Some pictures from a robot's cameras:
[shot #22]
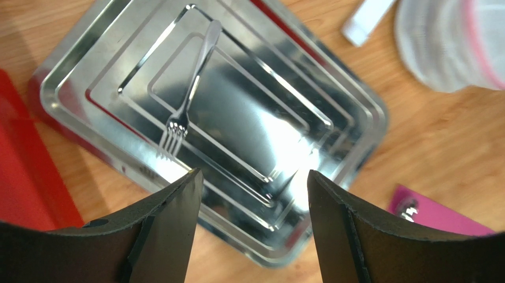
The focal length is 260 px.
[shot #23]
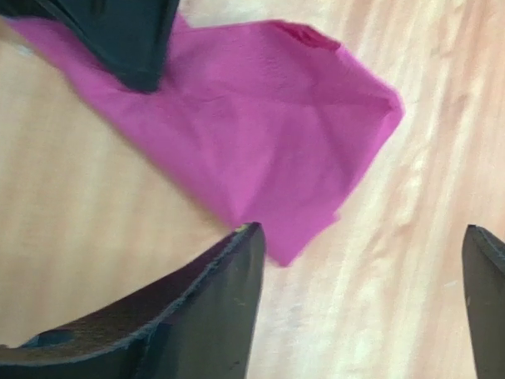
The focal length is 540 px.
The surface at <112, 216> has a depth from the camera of 23.4 cm.
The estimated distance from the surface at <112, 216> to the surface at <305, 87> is 9.4 cm.
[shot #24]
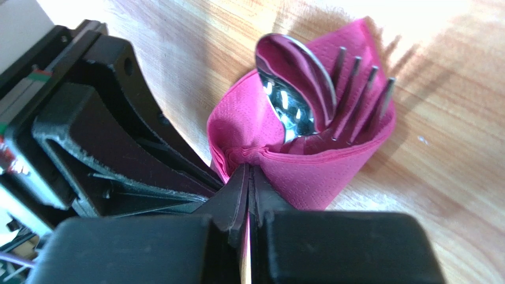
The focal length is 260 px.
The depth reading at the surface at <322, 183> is 10.1 cm.
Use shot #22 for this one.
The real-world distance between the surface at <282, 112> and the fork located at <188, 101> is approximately 11.2 cm.
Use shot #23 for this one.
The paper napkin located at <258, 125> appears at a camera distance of 22.8 cm.
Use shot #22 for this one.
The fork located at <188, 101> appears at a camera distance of 29.0 cm.
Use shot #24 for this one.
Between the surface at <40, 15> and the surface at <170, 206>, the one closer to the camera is the surface at <40, 15>.
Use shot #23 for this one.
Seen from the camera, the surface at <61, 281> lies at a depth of 23.2 cm.
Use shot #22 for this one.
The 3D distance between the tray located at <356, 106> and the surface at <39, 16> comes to 36.4 cm.
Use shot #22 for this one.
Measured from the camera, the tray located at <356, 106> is 33.2 cm away.
